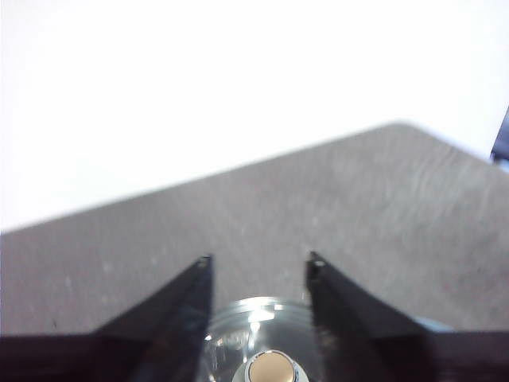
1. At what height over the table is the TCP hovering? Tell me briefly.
The tool tip's height over the table is 15.7 inches.
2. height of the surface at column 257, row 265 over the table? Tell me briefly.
Relative to the table, the height of the surface at column 257, row 265 is 0.0 inches.
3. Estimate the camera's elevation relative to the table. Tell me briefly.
The camera is 19.6 inches above the table.
